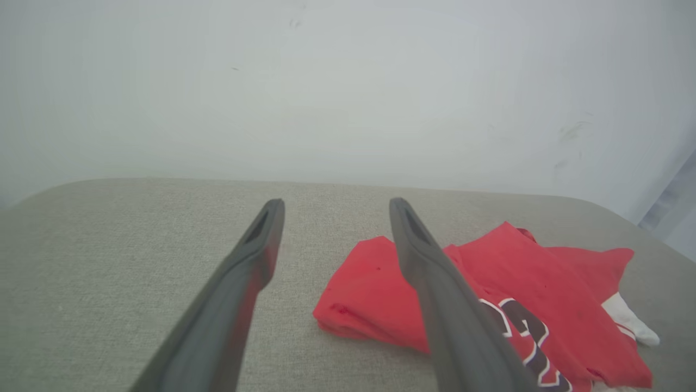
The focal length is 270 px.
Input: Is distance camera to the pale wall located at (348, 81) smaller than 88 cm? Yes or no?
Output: Yes.
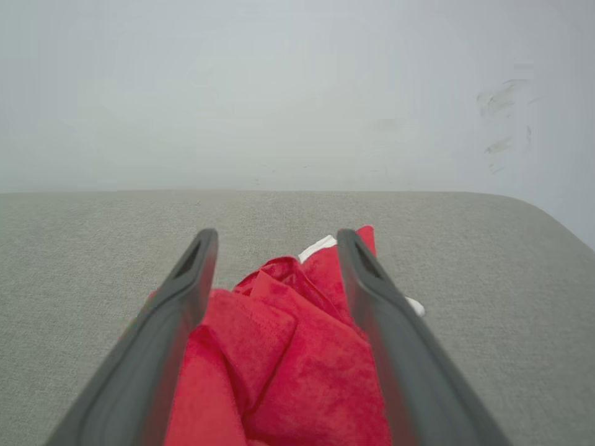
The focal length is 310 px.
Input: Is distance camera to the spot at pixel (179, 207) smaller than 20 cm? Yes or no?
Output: No.
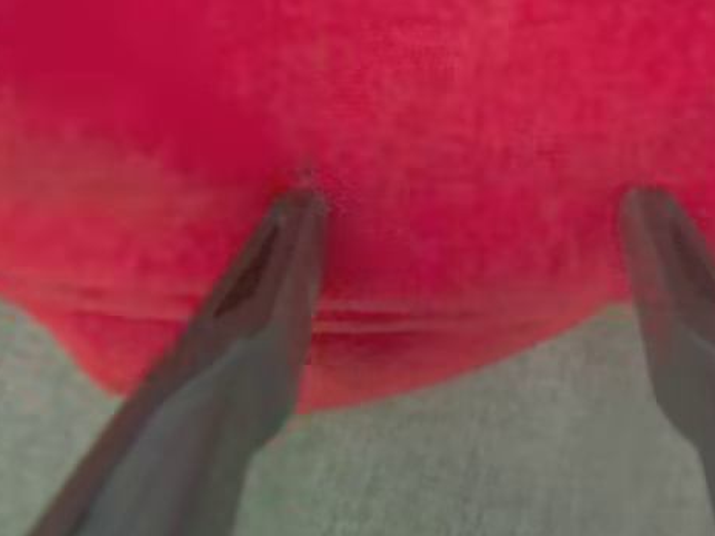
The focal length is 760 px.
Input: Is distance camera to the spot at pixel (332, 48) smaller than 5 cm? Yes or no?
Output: No.
